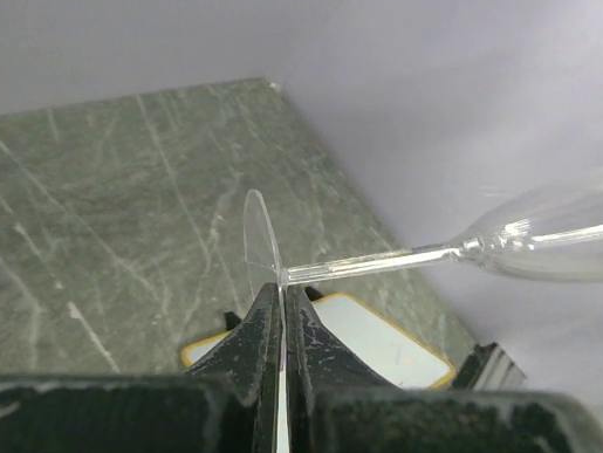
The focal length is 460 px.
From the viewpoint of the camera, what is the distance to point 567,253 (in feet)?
0.476

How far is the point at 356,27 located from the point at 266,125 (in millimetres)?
255

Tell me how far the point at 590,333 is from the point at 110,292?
0.805 meters

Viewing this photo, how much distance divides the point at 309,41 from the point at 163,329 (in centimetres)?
67.7

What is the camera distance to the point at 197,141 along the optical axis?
0.771m

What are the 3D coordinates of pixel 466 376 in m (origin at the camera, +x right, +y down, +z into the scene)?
(0.301, 0.274, 0.835)

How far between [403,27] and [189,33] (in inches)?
15.19

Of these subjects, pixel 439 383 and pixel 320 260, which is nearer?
pixel 439 383

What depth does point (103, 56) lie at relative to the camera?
0.633 m

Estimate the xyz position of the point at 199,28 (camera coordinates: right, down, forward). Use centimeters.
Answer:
(-15.9, -30.8, 71.3)

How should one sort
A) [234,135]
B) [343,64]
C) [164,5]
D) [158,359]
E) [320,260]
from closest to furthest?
[158,359] → [164,5] → [320,260] → [234,135] → [343,64]

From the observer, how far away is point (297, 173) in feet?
2.876

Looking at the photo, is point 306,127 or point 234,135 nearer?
point 234,135

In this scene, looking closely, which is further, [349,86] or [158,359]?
[349,86]

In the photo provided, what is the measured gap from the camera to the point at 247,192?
77.1cm

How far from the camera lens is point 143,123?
2.374ft

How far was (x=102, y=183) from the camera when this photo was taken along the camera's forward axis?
2.036 ft

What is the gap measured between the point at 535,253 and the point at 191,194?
607 mm

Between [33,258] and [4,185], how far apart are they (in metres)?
0.103

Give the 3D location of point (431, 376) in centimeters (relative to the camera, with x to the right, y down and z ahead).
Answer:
(16.4, 19.0, 57.8)

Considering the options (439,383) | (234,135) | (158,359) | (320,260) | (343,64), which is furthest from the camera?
(343,64)

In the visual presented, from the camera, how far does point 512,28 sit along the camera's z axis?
74.0 centimetres

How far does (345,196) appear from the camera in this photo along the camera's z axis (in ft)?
3.035
